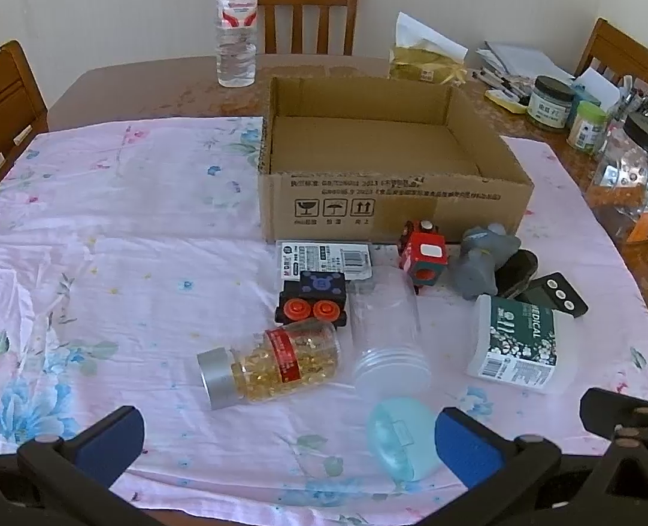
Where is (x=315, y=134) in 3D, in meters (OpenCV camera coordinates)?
(-0.009, -0.158, 0.534)

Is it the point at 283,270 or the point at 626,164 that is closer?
the point at 283,270

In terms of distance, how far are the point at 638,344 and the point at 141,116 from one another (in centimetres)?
68.4

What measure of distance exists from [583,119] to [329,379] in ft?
1.931

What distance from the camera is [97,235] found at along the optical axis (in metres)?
0.396

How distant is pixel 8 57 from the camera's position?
0.544 meters

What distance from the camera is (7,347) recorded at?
30.0 cm

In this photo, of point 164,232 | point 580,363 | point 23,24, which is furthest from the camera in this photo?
point 23,24

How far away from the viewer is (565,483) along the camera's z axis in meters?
0.080

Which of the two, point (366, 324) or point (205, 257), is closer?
point (366, 324)

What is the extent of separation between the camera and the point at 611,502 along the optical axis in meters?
0.058

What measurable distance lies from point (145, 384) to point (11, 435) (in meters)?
0.113

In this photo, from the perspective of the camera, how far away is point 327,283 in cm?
34.1

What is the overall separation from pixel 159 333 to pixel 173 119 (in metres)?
0.355

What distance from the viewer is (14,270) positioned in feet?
1.165

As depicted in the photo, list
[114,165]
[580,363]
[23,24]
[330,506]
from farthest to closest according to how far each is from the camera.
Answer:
[23,24]
[114,165]
[580,363]
[330,506]

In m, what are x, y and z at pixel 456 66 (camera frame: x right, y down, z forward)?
(0.220, -0.326, 0.662)

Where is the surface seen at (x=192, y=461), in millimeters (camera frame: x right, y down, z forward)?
(-83, 127, 257)

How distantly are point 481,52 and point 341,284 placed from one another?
1319mm

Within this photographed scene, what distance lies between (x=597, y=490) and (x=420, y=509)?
0.212 metres

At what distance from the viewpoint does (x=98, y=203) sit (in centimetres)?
43.2

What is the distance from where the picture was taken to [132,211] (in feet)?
1.395
